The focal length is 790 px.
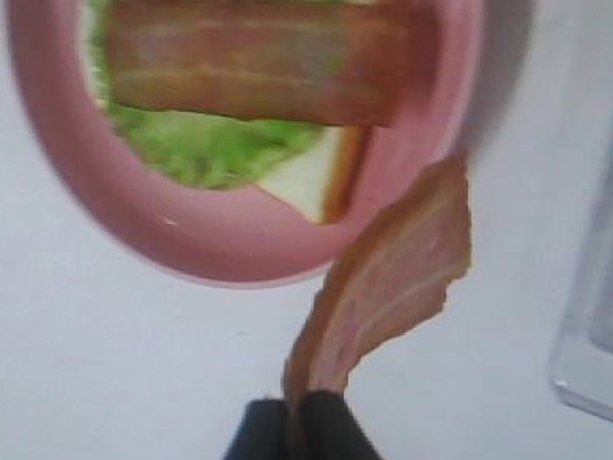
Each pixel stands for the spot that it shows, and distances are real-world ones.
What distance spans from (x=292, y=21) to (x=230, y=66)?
0.098 ft

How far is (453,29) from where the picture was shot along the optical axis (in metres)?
0.281

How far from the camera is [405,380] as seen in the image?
0.318 metres

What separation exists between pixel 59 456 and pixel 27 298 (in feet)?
0.271

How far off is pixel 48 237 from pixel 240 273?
0.404ft

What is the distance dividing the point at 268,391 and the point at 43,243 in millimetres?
136

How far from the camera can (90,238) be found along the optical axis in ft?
1.222

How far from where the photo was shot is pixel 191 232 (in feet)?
1.096

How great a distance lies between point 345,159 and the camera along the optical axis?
0.294 metres

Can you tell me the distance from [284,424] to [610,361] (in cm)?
21.4

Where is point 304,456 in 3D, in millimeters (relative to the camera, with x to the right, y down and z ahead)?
(0, 29, 101)

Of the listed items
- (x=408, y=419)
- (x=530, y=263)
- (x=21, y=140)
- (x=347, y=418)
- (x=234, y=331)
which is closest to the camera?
(x=347, y=418)

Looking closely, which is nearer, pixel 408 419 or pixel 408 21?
pixel 408 21

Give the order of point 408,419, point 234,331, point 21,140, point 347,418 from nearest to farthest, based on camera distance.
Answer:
point 347,418 < point 408,419 < point 234,331 < point 21,140

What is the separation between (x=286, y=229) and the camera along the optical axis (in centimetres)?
31.8

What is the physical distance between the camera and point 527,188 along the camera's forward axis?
0.955ft

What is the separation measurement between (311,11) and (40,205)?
17.8 centimetres

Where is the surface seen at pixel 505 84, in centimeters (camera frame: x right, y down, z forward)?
(7.2, -5.3, 28.9)

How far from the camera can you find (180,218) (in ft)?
1.107

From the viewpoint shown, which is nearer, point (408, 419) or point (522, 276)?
point (522, 276)

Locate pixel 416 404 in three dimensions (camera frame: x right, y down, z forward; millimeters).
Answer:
(44, 70, 317)

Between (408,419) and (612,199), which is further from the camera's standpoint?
(408,419)

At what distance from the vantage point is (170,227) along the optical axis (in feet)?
1.105
